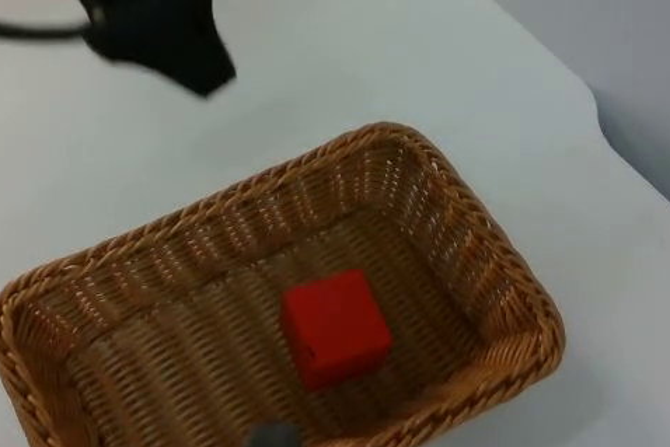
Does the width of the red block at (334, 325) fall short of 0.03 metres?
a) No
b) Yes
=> a
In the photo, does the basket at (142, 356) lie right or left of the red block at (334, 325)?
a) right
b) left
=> b
